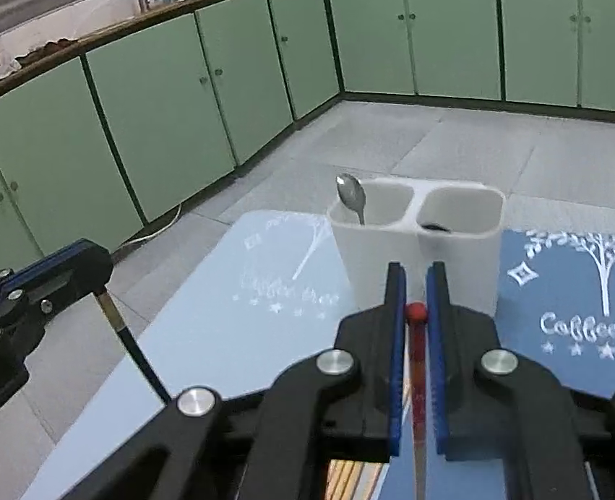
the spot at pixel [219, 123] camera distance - 1771 mm
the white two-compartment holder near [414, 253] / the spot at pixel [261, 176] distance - 1601 mm
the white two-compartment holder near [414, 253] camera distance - 364 mm
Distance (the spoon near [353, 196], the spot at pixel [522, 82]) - 1737 mm
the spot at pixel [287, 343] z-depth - 452 mm
